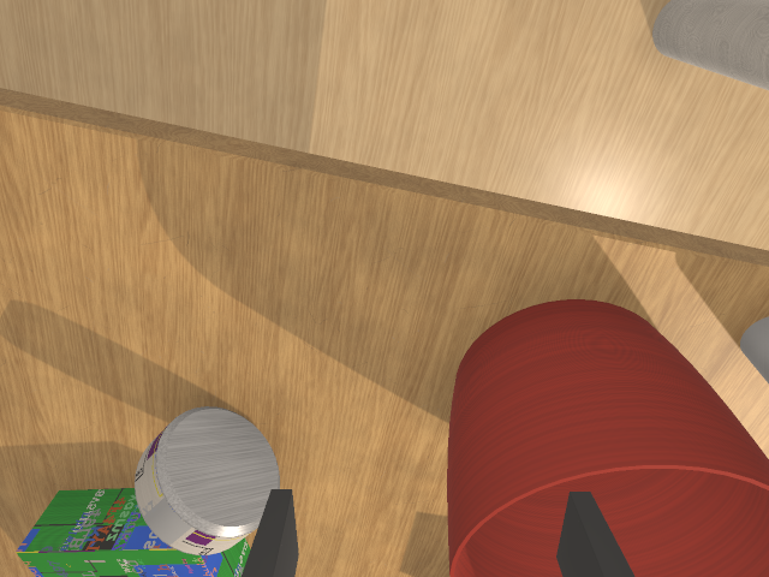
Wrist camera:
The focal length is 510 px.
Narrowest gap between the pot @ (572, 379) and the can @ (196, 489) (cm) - 11.6 cm
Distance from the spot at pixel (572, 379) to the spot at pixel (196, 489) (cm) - 21.6 cm
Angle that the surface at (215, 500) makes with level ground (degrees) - 90 degrees
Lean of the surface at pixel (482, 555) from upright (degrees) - 2 degrees
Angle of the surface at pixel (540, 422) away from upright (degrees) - 1 degree
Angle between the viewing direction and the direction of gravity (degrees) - 32 degrees
